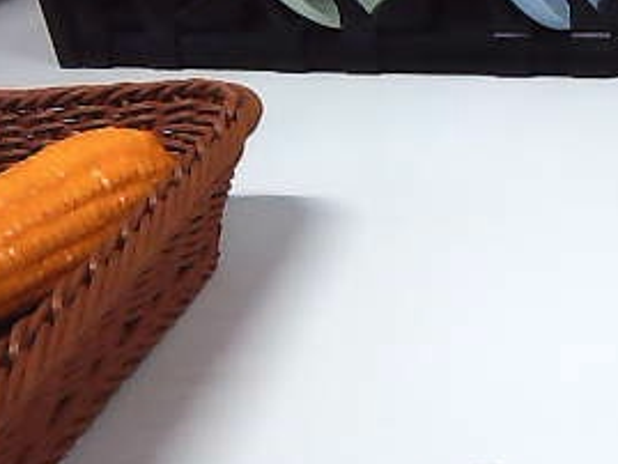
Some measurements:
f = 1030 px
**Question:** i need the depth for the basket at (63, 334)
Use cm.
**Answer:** I'd estimate 28.3 cm.

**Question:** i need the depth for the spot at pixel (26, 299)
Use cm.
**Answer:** I'd estimate 36.2 cm.

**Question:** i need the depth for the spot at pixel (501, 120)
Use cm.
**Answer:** I'd estimate 51.6 cm.

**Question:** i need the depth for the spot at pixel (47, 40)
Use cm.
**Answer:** I'd estimate 77.9 cm.

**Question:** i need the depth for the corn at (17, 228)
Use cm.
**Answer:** I'd estimate 35.9 cm.

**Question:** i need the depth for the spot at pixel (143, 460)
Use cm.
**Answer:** I'd estimate 32.1 cm.

